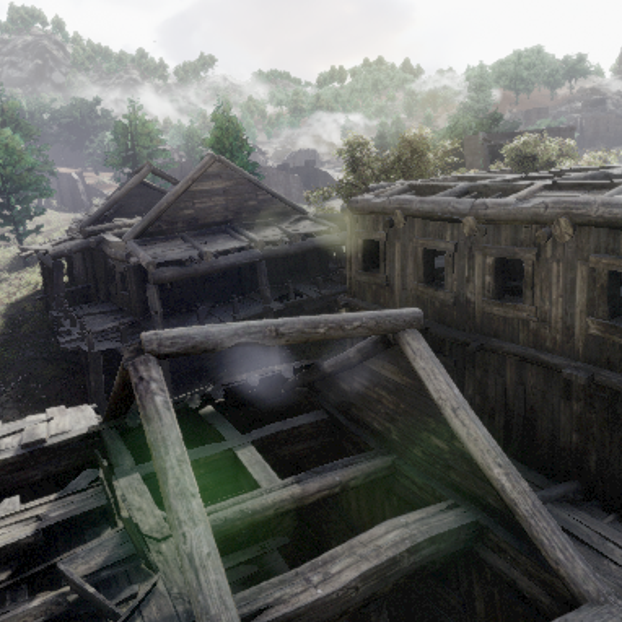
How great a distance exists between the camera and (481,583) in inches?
353

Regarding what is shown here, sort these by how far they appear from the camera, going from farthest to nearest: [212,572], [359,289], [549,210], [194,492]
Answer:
[359,289], [549,210], [194,492], [212,572]

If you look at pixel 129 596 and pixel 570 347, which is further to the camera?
pixel 570 347

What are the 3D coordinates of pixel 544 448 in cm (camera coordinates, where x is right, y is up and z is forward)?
(468, -274, 1064)

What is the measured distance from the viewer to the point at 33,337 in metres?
25.0

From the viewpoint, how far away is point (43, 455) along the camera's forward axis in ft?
37.6

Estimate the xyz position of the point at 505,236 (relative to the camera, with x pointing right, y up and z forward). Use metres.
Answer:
(3.90, 1.50, 10.45)

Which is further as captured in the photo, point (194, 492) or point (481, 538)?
point (481, 538)

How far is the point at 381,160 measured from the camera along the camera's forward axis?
2735 cm

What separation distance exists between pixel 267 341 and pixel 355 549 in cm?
339

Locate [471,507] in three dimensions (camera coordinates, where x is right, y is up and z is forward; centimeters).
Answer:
(261, -317, 866)

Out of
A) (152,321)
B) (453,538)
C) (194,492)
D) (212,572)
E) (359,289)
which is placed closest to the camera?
(212,572)

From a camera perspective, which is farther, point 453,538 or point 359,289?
point 359,289

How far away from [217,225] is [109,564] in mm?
16835

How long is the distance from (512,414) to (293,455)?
15.6ft

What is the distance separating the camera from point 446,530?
26.7 feet

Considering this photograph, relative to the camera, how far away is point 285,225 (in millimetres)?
23055

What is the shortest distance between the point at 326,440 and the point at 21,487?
6.72 metres

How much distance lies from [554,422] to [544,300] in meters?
2.41

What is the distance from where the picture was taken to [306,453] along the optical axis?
11796 millimetres

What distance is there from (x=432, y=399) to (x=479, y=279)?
3425mm

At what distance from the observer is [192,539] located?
6172mm

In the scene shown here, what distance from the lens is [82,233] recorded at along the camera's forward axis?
23.7 m
